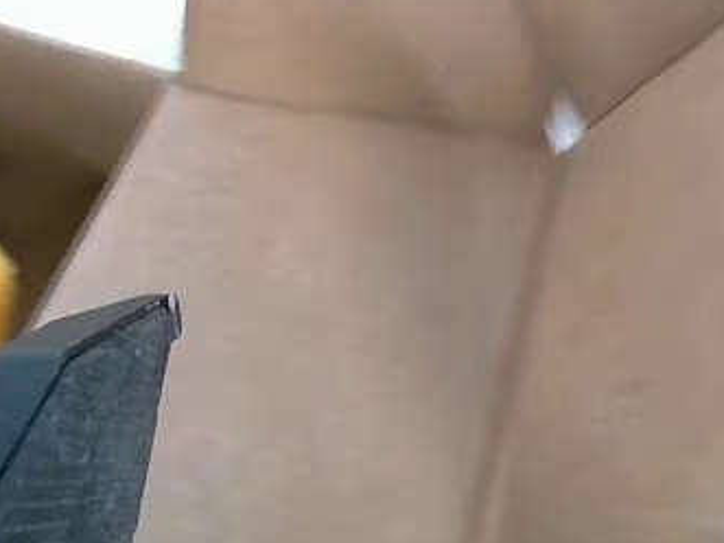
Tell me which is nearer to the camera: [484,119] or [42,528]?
[42,528]

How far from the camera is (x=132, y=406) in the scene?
9.3cm

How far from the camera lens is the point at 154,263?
0.188 m

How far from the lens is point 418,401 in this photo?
17.8 cm

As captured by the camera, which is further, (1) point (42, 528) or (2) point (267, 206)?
(2) point (267, 206)

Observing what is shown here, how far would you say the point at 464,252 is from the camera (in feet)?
0.647

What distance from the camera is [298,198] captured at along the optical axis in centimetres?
20.3

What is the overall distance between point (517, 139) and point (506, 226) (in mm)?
27

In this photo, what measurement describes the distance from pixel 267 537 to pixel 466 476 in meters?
0.040

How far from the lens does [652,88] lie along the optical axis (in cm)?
17.9

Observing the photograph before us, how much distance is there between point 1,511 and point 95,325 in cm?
2.9

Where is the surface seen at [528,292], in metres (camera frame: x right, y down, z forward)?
(0.037, 0.004, 0.190)

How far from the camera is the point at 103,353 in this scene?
85 millimetres

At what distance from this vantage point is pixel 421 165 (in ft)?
0.686

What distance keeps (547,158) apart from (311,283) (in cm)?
6.8

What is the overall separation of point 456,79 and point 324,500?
102mm

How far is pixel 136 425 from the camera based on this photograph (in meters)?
0.093

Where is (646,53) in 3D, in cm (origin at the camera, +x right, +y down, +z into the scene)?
(6.0, -4.6, 17.7)

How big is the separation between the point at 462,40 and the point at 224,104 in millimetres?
61

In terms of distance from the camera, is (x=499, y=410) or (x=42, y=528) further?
(x=499, y=410)

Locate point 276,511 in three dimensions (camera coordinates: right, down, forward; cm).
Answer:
(-1.5, 4.3, 15.9)
